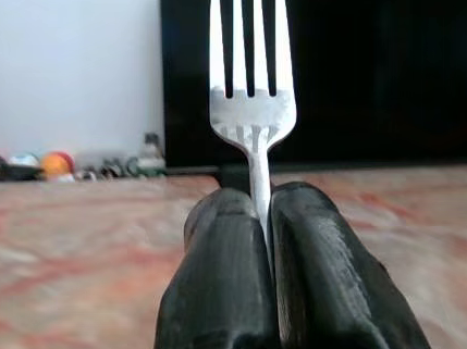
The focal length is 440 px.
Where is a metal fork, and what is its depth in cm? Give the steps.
Location: (254, 122)
Endpoints: (210, 113), (295, 109)
Size in the image = √((295 − 210)² + (113 − 109)²) = 85 px
Real size ≈ 2.2 cm
Distance from the camera = focal length × real size ÷ size in the image = 440 × 2.2 ÷ 85 = 11.4 cm
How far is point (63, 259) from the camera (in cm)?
55.2
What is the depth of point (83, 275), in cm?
51.0
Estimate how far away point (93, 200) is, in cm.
81.4
